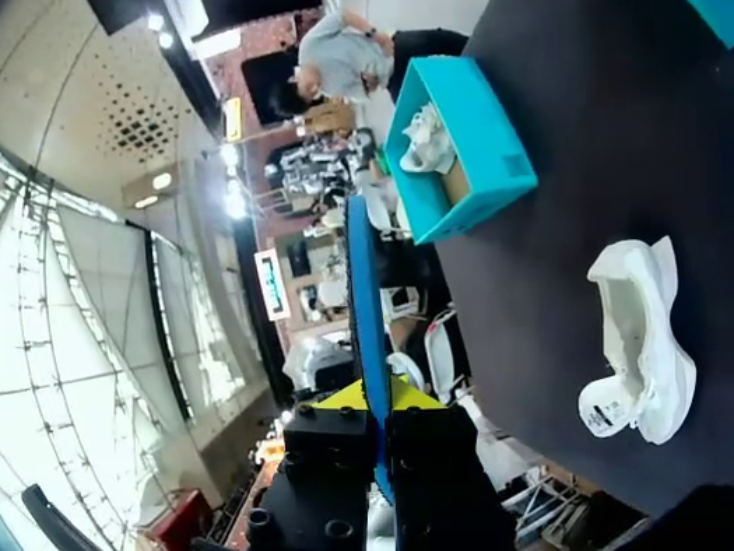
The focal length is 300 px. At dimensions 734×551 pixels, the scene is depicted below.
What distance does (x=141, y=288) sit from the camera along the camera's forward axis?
4.615 m

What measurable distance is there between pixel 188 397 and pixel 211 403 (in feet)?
2.458

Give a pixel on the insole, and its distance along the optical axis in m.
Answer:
[362, 288], 0.094 m

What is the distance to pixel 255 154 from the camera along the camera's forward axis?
18.275ft

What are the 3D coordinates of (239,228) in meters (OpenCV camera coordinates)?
(-2.979, -1.077, 6.367)

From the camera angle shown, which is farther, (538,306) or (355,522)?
(538,306)

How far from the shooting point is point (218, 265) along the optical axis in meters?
6.373

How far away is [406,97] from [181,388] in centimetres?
621.3

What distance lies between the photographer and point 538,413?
58.0 cm

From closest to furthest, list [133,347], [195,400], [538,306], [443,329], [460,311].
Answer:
[538,306]
[460,311]
[443,329]
[133,347]
[195,400]

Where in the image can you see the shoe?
(642, 344)

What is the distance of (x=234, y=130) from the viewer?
17.028 feet

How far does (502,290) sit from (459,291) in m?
0.265

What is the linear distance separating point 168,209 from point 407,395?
676.0cm

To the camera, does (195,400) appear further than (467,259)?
Yes

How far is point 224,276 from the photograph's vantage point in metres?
6.497

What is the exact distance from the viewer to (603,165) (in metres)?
0.280

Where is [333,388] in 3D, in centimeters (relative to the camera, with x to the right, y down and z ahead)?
(-4.3, 14.1, 35.0)

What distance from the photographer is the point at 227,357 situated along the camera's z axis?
6.352 m
